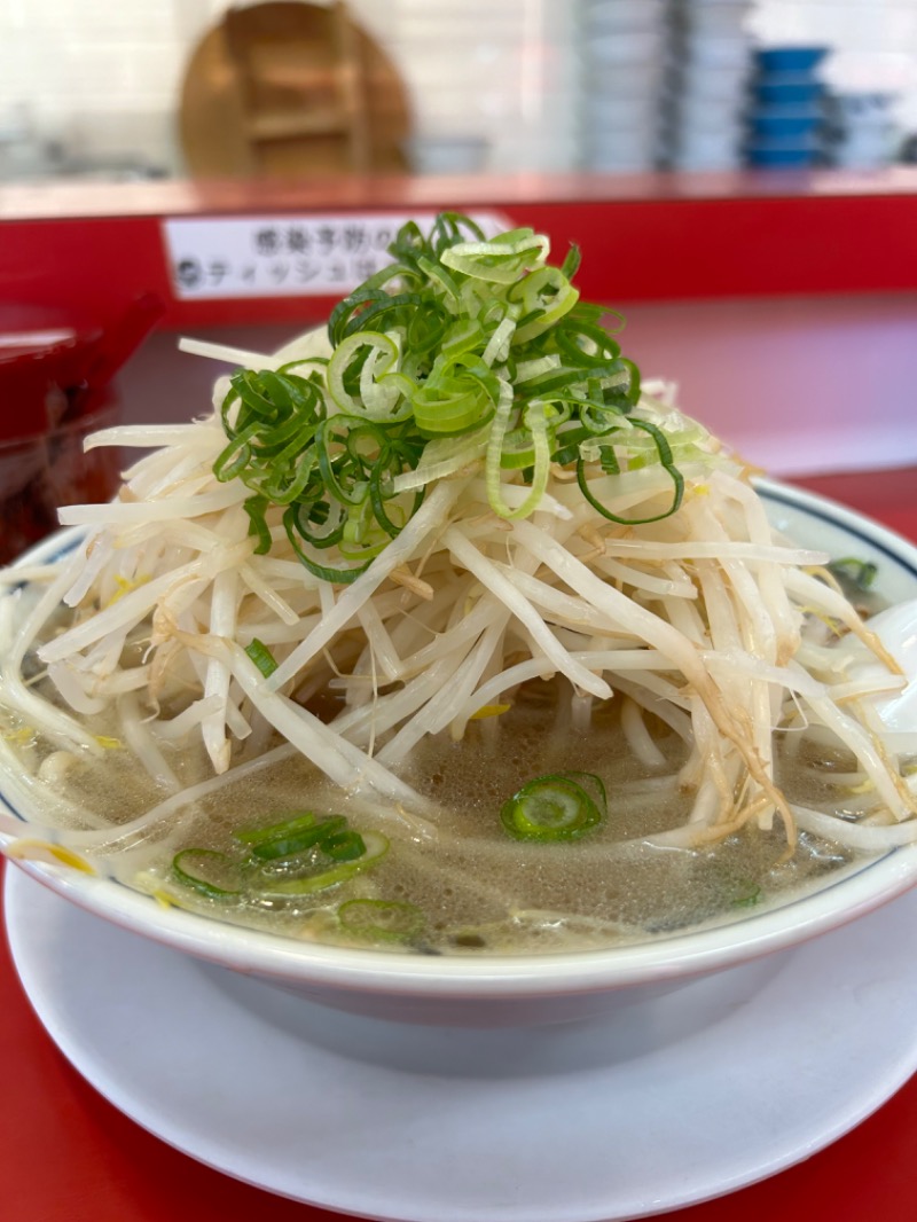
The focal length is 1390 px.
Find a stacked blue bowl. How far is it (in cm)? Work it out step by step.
Position in the image: (786, 108)
Edges: (780, 167), (791, 47)
Apparent span = sqrt((791 - 780)^2 + (167 - 47)^2) = 121 px
Physical span ≈ 19.0 cm
Depth = focal length * physical span / apparent span = 1390 * 19.0 / 121 = 218.3 cm
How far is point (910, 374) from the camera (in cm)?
177.4
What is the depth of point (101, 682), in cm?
98.9
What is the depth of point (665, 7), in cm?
224.2
